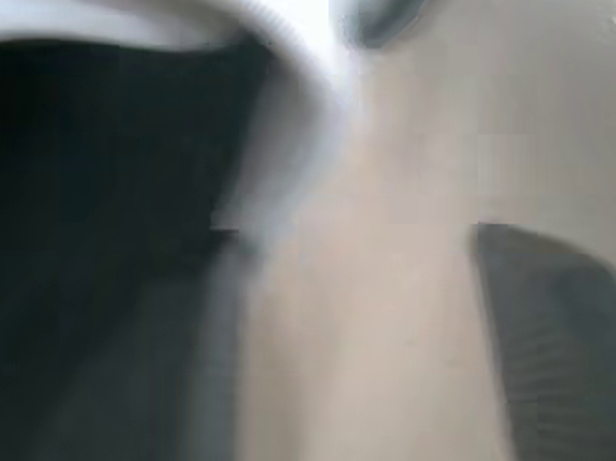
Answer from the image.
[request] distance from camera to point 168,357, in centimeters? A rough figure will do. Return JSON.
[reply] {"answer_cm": 7}
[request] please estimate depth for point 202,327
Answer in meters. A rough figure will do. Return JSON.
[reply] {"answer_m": 0.07}
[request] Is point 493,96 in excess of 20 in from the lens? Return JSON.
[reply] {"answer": false}
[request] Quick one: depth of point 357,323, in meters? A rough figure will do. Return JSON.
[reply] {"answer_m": 0.13}
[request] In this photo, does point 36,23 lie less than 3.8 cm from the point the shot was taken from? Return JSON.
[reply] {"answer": false}
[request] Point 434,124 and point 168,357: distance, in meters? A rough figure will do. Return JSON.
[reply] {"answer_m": 0.13}
